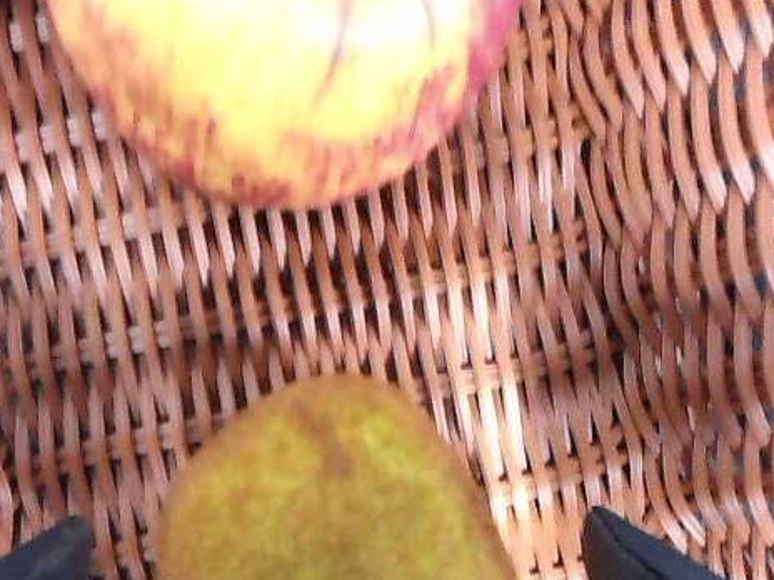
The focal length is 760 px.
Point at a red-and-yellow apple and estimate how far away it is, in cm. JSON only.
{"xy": [286, 50], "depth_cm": 9.4}
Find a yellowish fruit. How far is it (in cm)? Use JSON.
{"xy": [344, 569], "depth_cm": 11.0}
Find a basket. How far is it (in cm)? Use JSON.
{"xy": [661, 284], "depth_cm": 14.7}
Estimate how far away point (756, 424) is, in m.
0.135
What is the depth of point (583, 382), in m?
0.160
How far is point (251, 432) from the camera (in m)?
0.119
